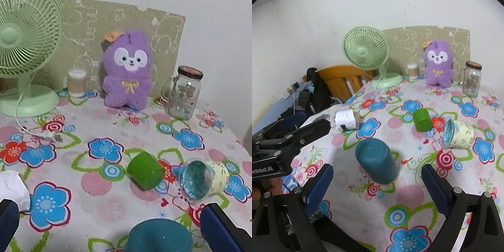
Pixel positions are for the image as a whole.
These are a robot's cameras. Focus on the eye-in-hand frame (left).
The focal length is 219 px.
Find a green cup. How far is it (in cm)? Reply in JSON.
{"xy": [145, 173], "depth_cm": 34.7}
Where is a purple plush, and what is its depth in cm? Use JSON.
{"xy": [129, 72], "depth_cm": 55.5}
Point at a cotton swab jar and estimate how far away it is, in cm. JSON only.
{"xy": [78, 83], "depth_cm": 61.3}
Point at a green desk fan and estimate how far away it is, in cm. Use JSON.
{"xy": [14, 47], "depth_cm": 37.8}
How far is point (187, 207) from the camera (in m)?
0.343
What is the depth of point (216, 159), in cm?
46.1
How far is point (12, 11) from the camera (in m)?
0.340
